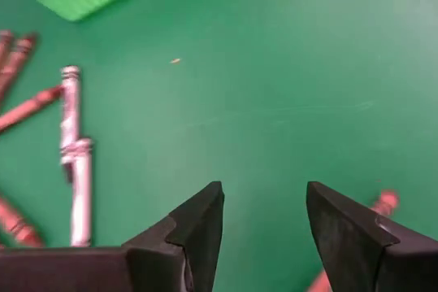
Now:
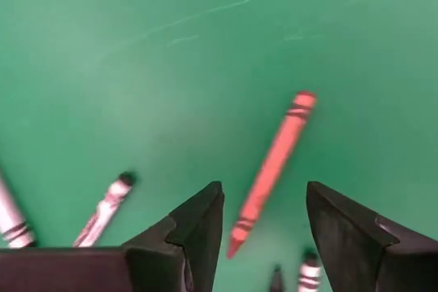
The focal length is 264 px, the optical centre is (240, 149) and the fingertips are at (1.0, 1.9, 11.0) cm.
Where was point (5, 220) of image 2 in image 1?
[78, 234]
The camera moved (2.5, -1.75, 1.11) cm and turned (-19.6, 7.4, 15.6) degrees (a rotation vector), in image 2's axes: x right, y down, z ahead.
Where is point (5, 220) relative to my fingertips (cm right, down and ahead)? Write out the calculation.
In image 1: (78, 234)
Lens distortion: small
With the camera's turn undone = (78, 234) rotated by (19.6, -7.4, -15.6) degrees = (60, 190)
Disparity in x = 60 − 5 = 55 px
Pixels from centre = 60 − 240 = -180 px
Depth = (focal length × move right − pixels from centre × move ahead) / disparity = (264 × 2.5 − (-180) × 1.11) / 55 = (660 − (-199.8)) / 55 = 859.8 / 55 = 15.6 cm
Right of the camera ≈ -14.1 cm
Down from the camera ≈ 4.3 cm
Offset = (right, down, depth) − fingertips = (-14.1, 4.3, 15.6) − (1.0, 1.9, 11.0) = (-15.1, 2.4, 4.6) cm
Is that point where the fingertips would close? no
